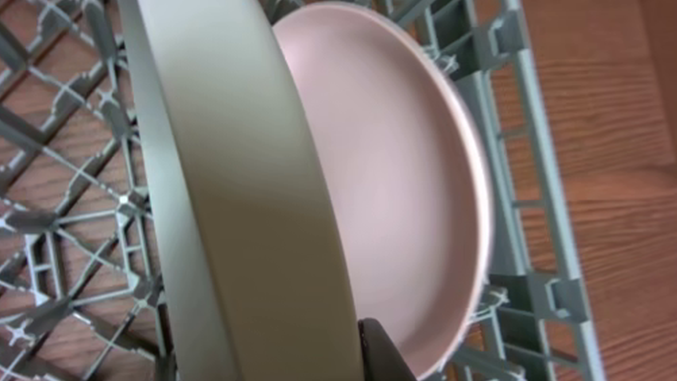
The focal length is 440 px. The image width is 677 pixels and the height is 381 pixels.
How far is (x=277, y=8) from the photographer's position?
1.009 feet

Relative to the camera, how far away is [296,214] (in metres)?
0.06

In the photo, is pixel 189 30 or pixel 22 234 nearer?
pixel 189 30

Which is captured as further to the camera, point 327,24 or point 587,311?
point 587,311

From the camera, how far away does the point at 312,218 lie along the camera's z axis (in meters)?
0.07

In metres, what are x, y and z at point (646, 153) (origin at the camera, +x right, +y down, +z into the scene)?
(0.328, -0.040, 0.473)

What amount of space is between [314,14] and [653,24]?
18.84 inches

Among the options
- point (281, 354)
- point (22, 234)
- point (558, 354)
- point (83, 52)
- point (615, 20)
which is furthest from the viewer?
point (615, 20)

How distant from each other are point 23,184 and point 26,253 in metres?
0.04

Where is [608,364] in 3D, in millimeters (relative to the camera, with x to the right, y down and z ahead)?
(258, 166, 427)

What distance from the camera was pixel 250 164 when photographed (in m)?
0.06

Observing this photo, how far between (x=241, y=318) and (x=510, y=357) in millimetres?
49

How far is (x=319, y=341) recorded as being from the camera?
0.06 m

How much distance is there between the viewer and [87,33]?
0.28m

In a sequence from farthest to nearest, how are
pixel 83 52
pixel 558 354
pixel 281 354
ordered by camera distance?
1. pixel 558 354
2. pixel 83 52
3. pixel 281 354

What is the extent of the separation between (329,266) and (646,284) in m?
0.51

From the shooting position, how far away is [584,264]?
427 mm

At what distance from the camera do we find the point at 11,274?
0.845 feet

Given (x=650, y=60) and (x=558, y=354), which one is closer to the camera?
(x=558, y=354)

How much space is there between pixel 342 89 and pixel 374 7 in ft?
0.69

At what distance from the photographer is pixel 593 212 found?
43.8cm

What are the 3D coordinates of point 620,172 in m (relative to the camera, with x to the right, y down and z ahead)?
(0.290, -0.019, 0.456)
